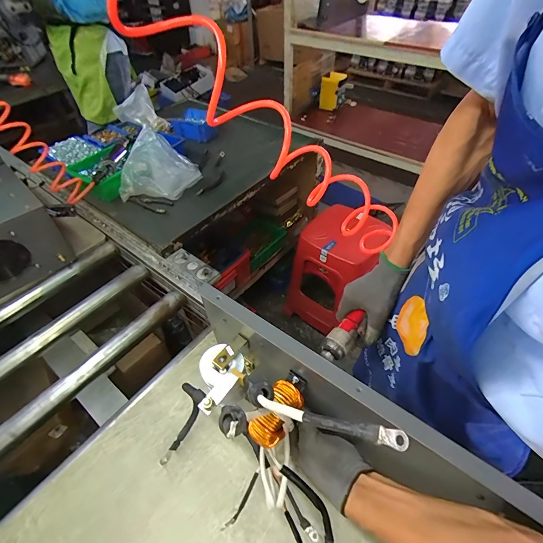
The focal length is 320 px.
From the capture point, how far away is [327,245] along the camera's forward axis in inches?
48.38

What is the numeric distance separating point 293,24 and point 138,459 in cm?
215.3

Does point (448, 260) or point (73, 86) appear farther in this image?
point (73, 86)

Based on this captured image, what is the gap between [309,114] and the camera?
2.19 metres

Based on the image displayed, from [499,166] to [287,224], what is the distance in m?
1.27

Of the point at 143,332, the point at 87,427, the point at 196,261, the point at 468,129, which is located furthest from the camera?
the point at 87,427

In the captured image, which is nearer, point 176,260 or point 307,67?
point 176,260

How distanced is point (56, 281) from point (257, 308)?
0.91 meters

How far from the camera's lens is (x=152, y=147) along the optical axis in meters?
0.95

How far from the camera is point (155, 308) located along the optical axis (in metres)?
0.76

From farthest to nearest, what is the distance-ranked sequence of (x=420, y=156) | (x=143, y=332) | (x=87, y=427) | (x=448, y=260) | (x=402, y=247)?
(x=420, y=156), (x=87, y=427), (x=143, y=332), (x=402, y=247), (x=448, y=260)

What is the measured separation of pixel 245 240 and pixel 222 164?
0.36 meters

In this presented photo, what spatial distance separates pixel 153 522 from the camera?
19.11 inches

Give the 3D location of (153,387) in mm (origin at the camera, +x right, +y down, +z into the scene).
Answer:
(-229, 226, 625)

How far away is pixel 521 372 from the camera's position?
24.4 centimetres

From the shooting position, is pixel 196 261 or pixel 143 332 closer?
pixel 143 332

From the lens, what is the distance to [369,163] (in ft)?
6.80

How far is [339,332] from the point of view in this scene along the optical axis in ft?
1.72

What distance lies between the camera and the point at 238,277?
127.1 centimetres

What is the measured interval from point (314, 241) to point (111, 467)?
957 millimetres

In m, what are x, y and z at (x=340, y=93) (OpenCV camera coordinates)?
(0.481, -1.239, 2.240)

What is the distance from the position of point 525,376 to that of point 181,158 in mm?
938

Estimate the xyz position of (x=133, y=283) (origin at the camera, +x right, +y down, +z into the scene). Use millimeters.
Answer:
(-361, 31, 845)
